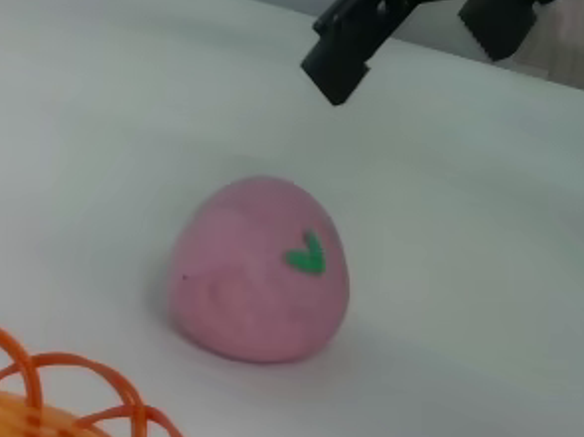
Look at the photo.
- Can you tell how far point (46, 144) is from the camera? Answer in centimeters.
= 51.1
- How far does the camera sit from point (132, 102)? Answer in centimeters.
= 57.5
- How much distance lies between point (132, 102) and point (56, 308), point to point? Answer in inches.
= 7.8
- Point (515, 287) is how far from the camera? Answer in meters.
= 0.479
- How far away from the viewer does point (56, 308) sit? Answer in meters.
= 0.395
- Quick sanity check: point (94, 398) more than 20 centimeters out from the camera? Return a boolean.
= True
